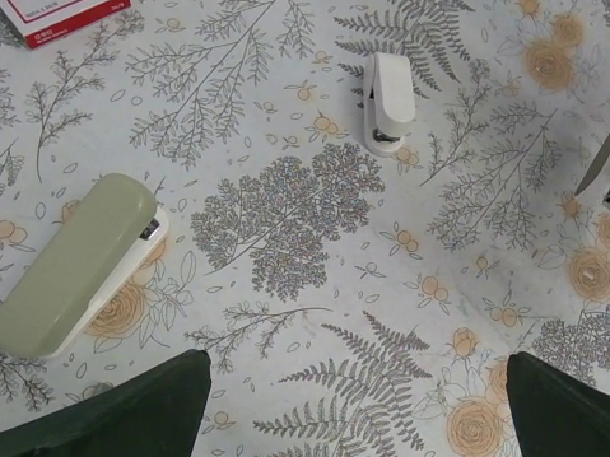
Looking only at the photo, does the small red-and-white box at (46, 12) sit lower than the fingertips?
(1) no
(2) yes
(1) no
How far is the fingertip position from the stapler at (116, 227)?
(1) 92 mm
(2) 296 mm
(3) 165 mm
(3) 165 mm
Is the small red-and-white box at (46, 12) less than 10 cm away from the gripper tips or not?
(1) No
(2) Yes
(1) No
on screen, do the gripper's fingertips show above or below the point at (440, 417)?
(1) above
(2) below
(1) above
